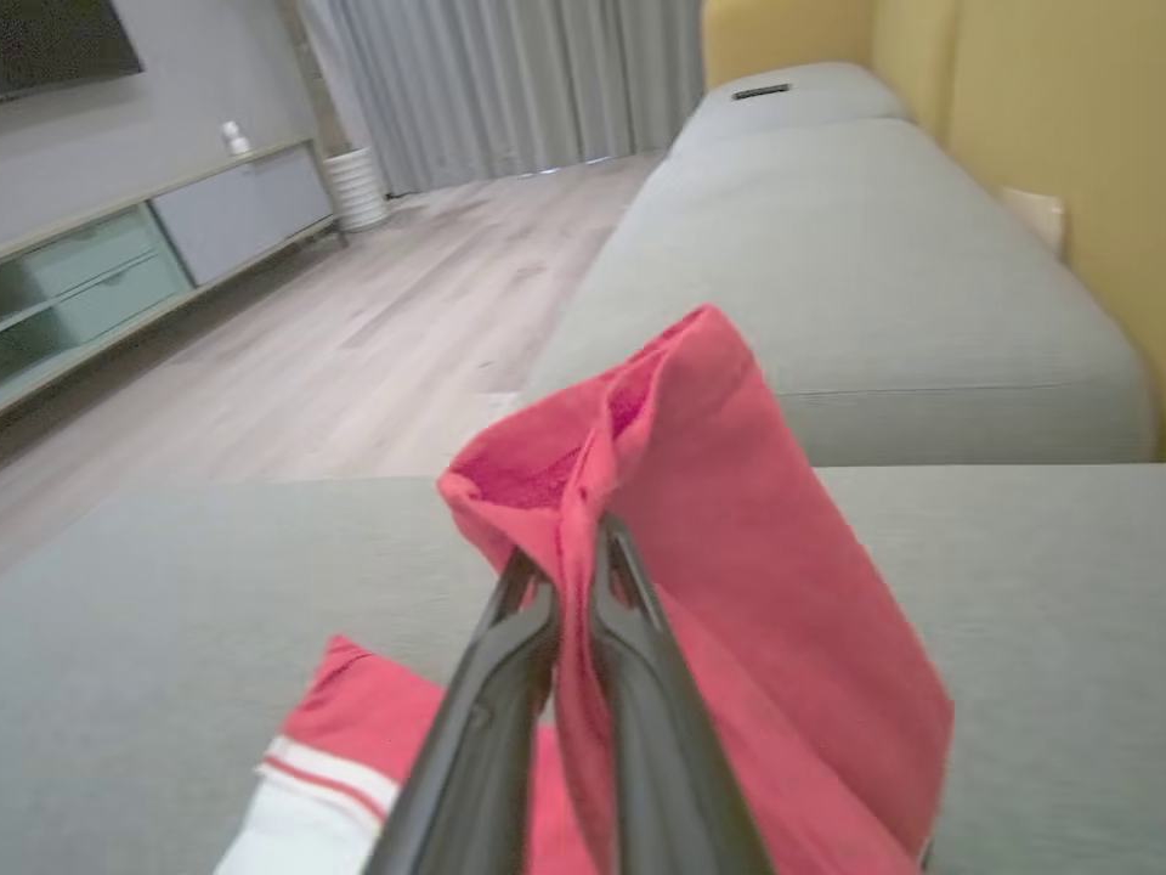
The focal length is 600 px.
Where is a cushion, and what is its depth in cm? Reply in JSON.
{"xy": [946, 356], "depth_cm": 48.2}
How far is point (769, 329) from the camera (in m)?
0.556
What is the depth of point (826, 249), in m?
0.663
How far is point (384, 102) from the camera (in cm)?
356.7
